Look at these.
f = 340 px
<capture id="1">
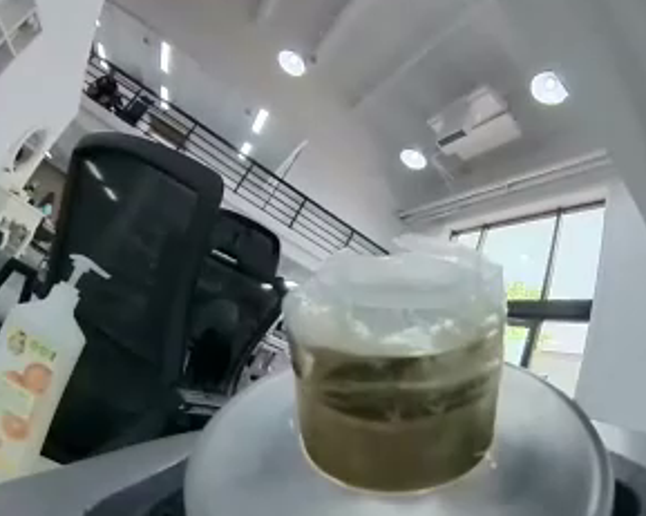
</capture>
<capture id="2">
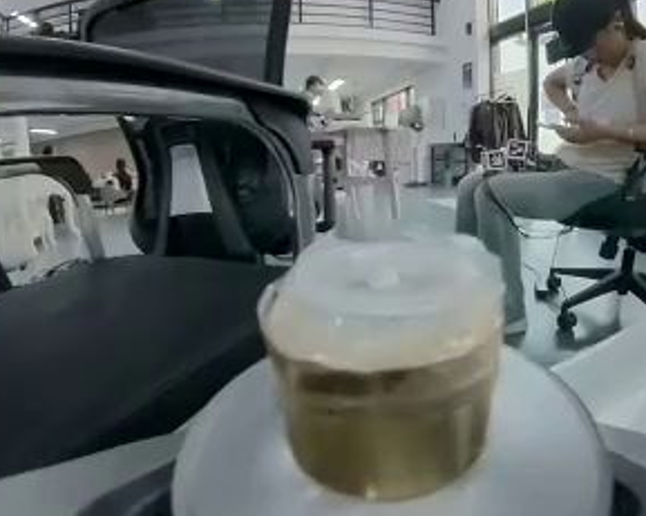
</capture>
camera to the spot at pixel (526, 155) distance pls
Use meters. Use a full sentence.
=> The spot at pixel (526, 155) appears at a camera distance of 0.90 meters.
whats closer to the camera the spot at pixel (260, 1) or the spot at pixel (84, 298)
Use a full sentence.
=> Between the spot at pixel (84, 298) and the spot at pixel (260, 1), the nearer to the camera turns out to be the spot at pixel (84, 298).
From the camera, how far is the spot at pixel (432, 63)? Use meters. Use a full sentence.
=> From the viewpoint of this photo, the spot at pixel (432, 63) is 5.15 meters away.
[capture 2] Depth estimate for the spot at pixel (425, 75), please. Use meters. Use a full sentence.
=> The spot at pixel (425, 75) sits 5.50 meters from the camera.
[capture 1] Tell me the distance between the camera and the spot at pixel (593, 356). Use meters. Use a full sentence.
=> The estimated depth of the spot at pixel (593, 356) from the camera is 2.80 meters.
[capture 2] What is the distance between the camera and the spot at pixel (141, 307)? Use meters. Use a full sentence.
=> The depth of the spot at pixel (141, 307) is 0.38 meters.
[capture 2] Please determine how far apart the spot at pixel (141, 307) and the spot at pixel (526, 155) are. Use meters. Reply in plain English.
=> Straight-line distance, the spot at pixel (141, 307) to the spot at pixel (526, 155): 1.05 meters.
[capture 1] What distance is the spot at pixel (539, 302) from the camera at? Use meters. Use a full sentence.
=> The camera is separated from the spot at pixel (539, 302) by 3.96 meters.
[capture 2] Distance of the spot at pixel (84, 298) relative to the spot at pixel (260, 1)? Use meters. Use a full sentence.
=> The spot at pixel (84, 298) lies at a distance from the spot at pixel (260, 1) of about 0.59 meters.
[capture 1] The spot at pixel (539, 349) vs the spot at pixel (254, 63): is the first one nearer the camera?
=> Yes
